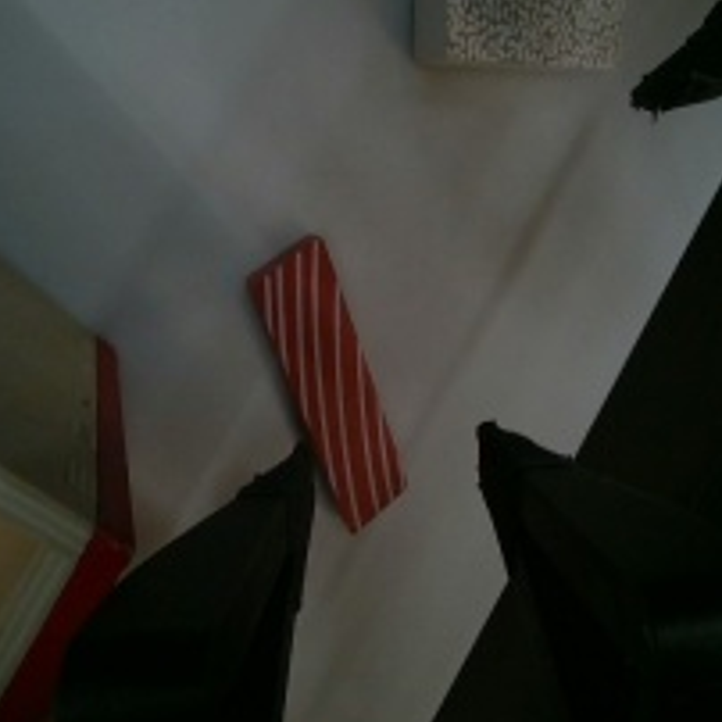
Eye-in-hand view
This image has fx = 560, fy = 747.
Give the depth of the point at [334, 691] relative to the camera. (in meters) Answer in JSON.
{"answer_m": 0.22}
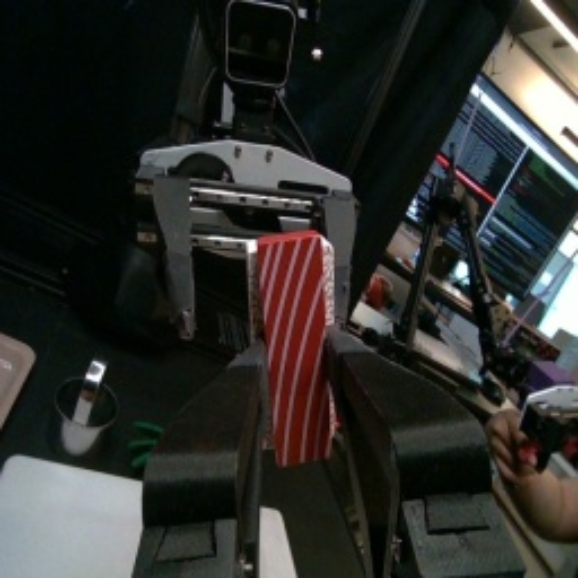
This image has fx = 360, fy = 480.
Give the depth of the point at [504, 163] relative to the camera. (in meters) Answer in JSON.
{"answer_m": 3.22}
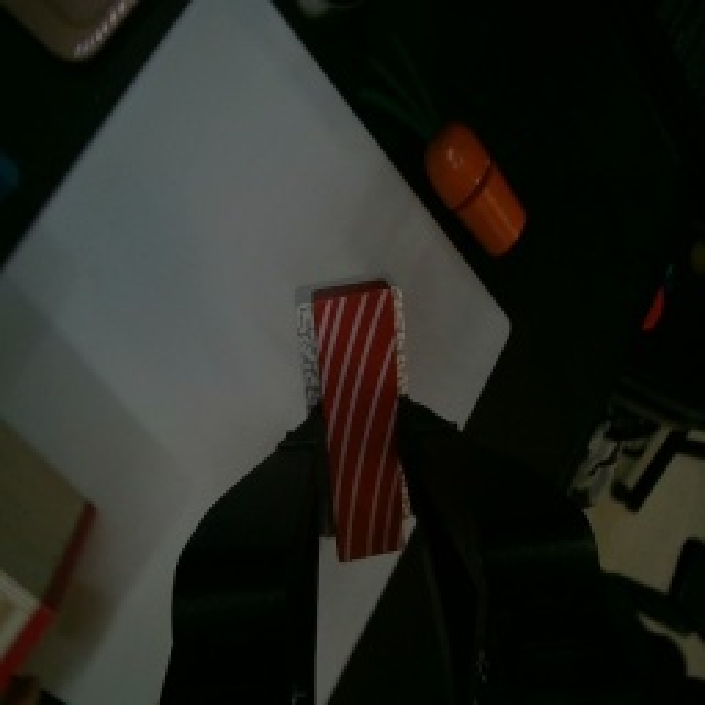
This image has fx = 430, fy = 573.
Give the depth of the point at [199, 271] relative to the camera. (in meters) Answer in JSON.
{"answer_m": 0.26}
